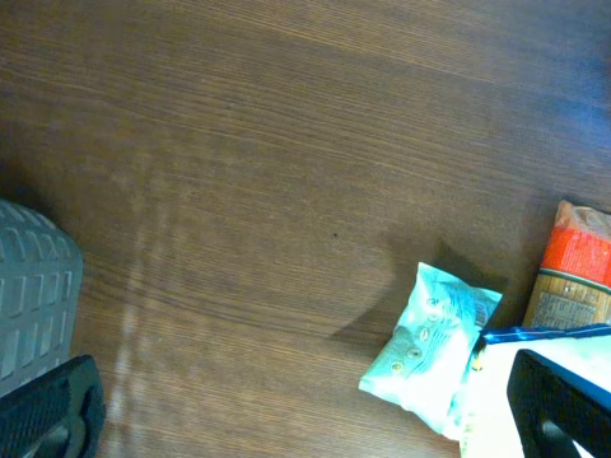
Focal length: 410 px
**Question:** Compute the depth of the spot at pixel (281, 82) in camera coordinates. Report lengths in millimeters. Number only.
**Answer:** 386

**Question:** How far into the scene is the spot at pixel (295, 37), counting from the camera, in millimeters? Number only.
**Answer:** 390

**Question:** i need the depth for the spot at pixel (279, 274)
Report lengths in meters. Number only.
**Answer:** 0.375

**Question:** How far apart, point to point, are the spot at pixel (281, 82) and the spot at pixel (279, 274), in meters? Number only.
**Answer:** 0.179

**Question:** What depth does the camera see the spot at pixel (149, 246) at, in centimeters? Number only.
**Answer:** 37.1

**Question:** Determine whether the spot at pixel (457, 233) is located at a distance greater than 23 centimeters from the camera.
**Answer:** yes

